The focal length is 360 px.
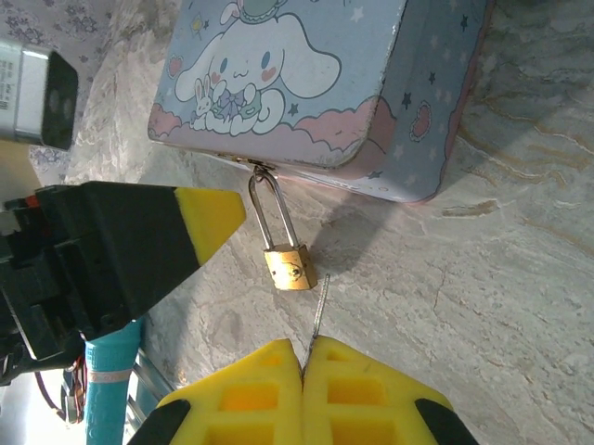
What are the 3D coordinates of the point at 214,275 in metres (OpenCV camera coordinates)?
(-0.065, 0.042, 0.285)

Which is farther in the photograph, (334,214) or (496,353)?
(334,214)

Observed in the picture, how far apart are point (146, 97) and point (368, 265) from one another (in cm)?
37.1

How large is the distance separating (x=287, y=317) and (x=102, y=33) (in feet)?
2.072

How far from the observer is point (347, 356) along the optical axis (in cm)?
8.1

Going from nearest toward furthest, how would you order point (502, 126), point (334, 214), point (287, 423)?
point (287, 423), point (502, 126), point (334, 214)

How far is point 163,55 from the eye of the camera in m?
0.426

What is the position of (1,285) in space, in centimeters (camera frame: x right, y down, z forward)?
(-11.0, 2.3, 13.3)

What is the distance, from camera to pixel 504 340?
148 millimetres

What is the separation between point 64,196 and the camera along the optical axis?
141 mm

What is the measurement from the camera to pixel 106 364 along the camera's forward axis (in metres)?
0.310

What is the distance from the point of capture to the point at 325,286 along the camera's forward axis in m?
0.210

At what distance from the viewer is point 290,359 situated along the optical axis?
0.080 m

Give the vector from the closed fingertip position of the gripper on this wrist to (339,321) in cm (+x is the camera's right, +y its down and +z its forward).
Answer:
(2.2, 1.9, 10.9)

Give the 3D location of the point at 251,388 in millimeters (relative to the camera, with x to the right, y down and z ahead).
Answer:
(-9, 33, 72)

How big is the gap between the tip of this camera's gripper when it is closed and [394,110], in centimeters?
9.1

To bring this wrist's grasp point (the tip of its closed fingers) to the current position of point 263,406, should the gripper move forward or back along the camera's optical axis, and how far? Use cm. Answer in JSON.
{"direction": "back", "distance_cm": 2.0}

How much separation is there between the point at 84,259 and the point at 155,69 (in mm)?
361

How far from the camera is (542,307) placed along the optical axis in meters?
0.142

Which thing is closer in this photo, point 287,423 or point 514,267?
point 287,423

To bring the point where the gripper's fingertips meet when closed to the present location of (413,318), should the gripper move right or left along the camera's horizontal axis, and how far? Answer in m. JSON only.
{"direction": "right", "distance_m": 0.055}

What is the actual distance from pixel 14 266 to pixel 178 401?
4.44 inches

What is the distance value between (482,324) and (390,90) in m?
0.106

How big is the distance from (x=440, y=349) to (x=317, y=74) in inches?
5.17

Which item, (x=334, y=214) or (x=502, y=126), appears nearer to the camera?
(x=502, y=126)

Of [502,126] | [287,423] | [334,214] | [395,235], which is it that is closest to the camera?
[287,423]

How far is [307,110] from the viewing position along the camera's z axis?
0.466 ft
